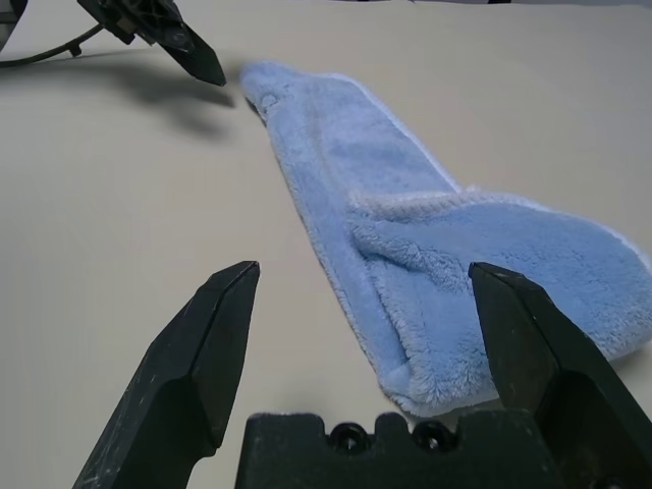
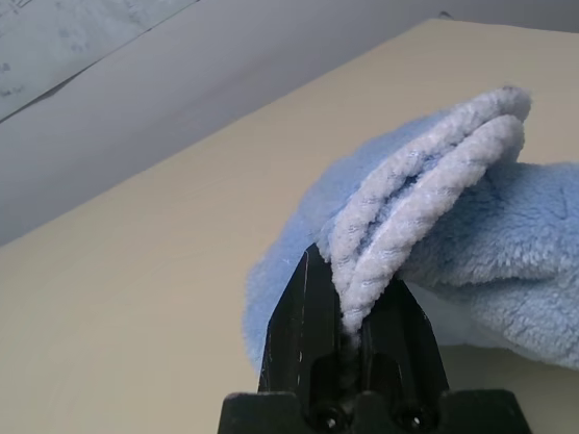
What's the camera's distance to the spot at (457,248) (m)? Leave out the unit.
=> 0.112
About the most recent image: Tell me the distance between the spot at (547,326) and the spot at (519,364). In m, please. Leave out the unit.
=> 0.119
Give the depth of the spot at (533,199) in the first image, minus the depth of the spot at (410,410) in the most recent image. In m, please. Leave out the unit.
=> 0.237
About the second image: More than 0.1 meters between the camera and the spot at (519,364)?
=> Yes
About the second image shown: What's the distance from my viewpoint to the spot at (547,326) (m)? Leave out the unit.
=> 0.110
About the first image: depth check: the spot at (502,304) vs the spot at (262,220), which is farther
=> spot at (262,220)
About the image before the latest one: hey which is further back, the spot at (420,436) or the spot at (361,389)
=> spot at (361,389)
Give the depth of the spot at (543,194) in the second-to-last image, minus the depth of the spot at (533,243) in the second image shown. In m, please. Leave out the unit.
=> 0.208
